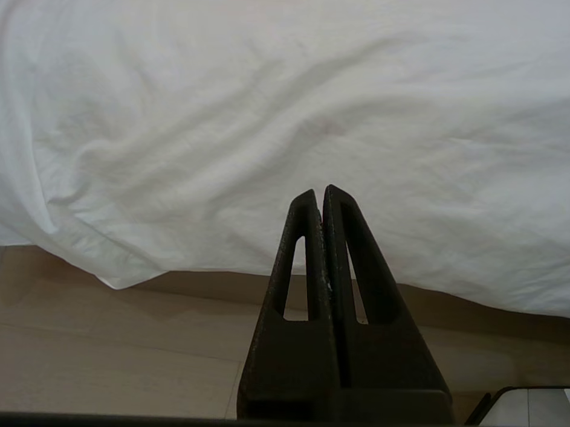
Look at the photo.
From the camera's viewpoint, is the spot at pixel (88,179) closer in than the spot at pixel (395,135)? Yes or no?
Answer: No.
What distance separates the spot at pixel (503,86) from the camera? Roughly is fine. Spell it out.
Answer: Thirty-four centimetres.
Of the spot at pixel (453,217) and the spot at pixel (103,401), which sits deeper in the scene?
Answer: The spot at pixel (103,401).
Depth to the spot at pixel (480,214), please. Roughly is fine. Spell it out.
Answer: Thirty-seven centimetres.
Compute the depth of the spot at pixel (515,122) in camera coordinates. Roughly is fine. Spell it out.
Answer: Thirty-four centimetres.
The spot at pixel (395,135) is how far from the spot at pixel (88,179)? Roughly is fine. Spell it out.
Answer: Thirty-four centimetres.
Can you estimate how far the spot at pixel (480,214) is from the spot at pixel (503,86)? Roughly is fine. Spell it out.
Answer: Eleven centimetres.
